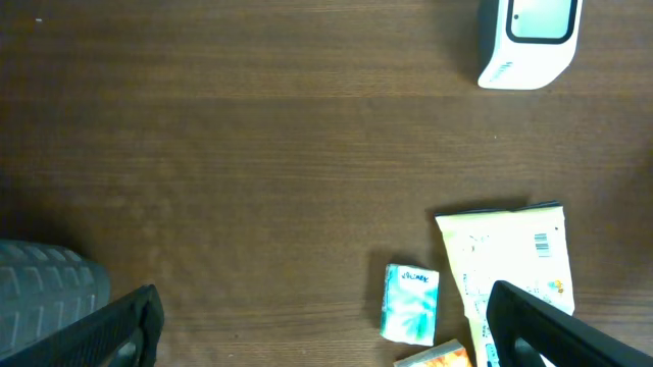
**Before the grasp: does the green packet fit within a 35 millimeters grip aperture? Answer in JSON.**
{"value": false}

